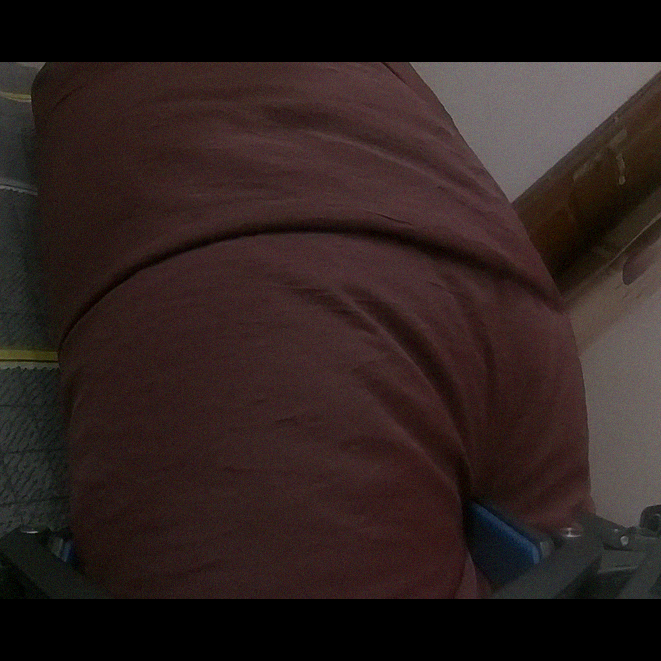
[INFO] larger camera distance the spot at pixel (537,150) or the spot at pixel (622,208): The spot at pixel (622,208).
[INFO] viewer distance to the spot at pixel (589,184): 107.3cm.
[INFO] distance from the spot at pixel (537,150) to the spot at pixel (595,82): 19.6cm.
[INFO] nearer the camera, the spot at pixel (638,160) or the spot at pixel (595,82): The spot at pixel (595,82).
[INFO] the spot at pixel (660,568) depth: 7.4cm.
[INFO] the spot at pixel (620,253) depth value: 128.3cm.
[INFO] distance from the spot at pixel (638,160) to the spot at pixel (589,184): 18.8cm.
